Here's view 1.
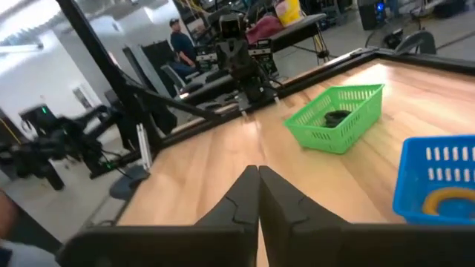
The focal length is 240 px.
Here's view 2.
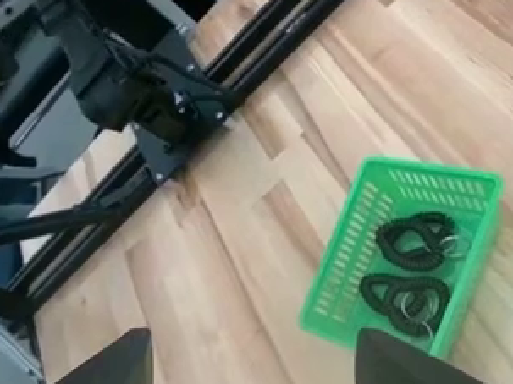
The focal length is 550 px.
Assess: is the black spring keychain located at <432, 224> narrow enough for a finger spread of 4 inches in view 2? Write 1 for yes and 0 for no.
1
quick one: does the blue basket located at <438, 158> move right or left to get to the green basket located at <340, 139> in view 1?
left
